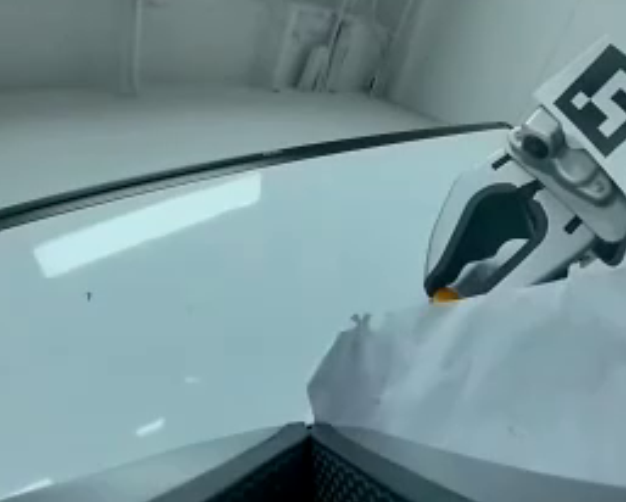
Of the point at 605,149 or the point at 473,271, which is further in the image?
the point at 473,271

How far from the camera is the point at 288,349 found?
0.631 feet

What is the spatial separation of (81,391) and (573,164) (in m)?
0.296

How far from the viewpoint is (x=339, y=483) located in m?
0.093

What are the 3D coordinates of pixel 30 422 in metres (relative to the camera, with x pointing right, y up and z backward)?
(-0.125, -0.078, -0.132)

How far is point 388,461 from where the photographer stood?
92mm

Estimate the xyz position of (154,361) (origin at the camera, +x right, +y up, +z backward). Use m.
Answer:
(-0.078, -0.055, -0.169)

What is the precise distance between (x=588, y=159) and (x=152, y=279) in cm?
26.8

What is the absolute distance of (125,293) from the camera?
0.193m

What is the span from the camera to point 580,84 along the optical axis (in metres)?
0.188

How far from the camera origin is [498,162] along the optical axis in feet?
0.806

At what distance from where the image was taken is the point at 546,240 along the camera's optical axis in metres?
0.210

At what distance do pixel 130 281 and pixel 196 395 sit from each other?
8.1 cm

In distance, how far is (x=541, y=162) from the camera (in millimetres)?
212

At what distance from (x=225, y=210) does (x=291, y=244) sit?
0.055 metres

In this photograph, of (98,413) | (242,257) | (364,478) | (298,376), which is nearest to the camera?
(364,478)

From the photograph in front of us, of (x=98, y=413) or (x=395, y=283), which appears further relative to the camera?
(x=395, y=283)

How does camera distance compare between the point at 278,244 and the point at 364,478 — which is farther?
the point at 278,244

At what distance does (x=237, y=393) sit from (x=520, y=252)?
7.74 inches

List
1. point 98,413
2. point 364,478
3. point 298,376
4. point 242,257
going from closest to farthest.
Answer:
point 364,478
point 98,413
point 298,376
point 242,257

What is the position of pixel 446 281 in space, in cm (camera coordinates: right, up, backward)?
(9.7, -2.2, -25.9)

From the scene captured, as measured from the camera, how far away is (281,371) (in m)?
0.182

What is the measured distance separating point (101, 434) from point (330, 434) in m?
0.106
